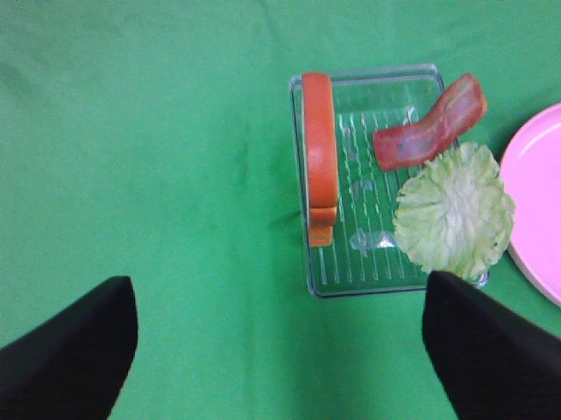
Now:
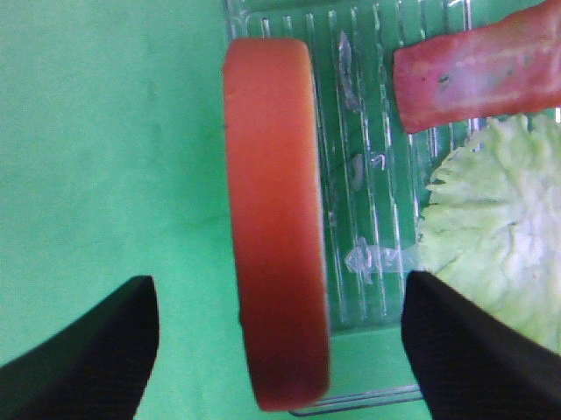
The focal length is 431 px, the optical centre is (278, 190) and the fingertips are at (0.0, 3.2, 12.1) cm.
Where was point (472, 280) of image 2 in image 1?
[430, 254]
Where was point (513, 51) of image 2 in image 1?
[431, 128]
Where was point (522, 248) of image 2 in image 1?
[452, 224]
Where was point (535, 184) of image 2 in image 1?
[450, 184]
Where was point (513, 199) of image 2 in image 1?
[443, 199]
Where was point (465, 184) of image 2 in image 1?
[417, 195]
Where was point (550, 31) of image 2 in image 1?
[441, 110]
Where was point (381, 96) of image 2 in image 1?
[367, 153]
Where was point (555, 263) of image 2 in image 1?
[467, 221]
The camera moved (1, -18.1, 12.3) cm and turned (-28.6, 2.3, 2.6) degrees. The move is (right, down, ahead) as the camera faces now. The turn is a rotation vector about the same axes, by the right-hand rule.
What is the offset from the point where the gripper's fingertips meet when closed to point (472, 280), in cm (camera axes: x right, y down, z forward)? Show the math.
Match in image 1: (430, 254)
Lens distortion: small
With the camera's turn undone = (430, 254) rotated by (28.6, -2.3, -2.6) degrees = (416, 25)
Shift in y = 25 - 280 = -255 px
Pixels from centre = 25 - 190 = -165 px
Depth = (focal length · move down - pixels from centre · move ahead) / shift = (431 · (-18.1) - (-165) · 12.3) / (-255) = (-7801.1 - (-2029.5)) / (-255) = -5771.6 / (-255) = 22.6 cm
Right of the camera = (x - centre x) · depth / focal length = (472 - 278) · 22.6 / 431 = 10.2 cm
Down from the camera = (y - centre y) · depth / focal length = (280 - 190) · 22.6 / 431 = 4.7 cm
From the fingertips = (right, down, depth) - fingertips = (10.2, 4.7, 22.6) - (0.0, 3.2, 12.1) = (10.2, 1.5, 10.5) cm
Between the fingers? no
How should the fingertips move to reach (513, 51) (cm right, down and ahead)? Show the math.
Match in image 1: (431, 128)
Lens distortion: small
With the camera's turn undone = (431, 128) rotated by (28.6, -2.3, -2.6) degrees = (436, -138)
Shift in y = -138 - 51 = -189 px
Pixels from centre = -138 - 190 = -328 px
Depth = (focal length · move down - pixels from centre · move ahead) / shift = (431 · (-18.1) - (-328) · 12.3) / (-189) = (-7801.1 - (-4034.4)) / (-189) = -3766.7 / (-189) = 19.9 cm
Right of the camera ≈ 10.7 cm
Down from the camera ≈ -6.4 cm
From the fingertips = (right, down, depth) - fingertips = (10.7, -6.4, 19.9) - (0.0, 3.2, 12.1) = (10.7, -9.6, 7.8) cm
Between the fingers? no
